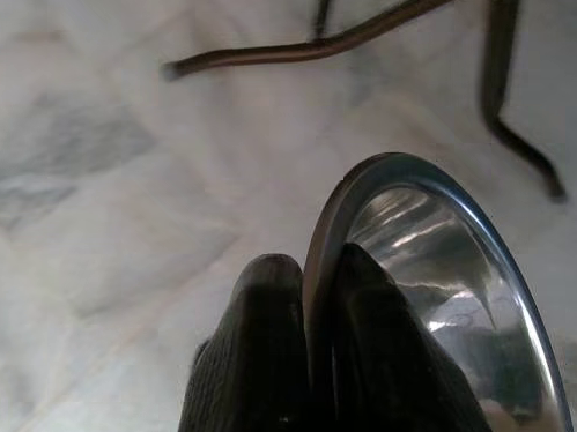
What distance separates the spot at column 451, row 245 from the camera?

16.2 centimetres

What is the distance between the spot at column 526, row 325 and the spot at column 111, row 172, measured point to point?

61.5 centimetres

distance camera the spot at column 526, row 325

16.3 centimetres

In this picture, how far from the camera is the spot at column 391, row 220?

14.8 centimetres

